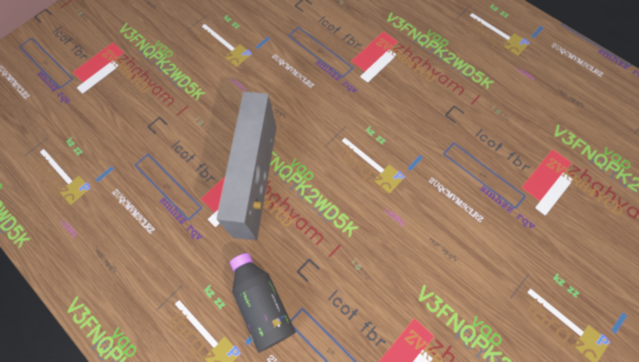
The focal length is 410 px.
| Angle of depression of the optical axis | 68 deg |
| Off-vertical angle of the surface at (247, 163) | 90 deg |
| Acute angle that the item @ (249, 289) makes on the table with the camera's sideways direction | 63 deg |
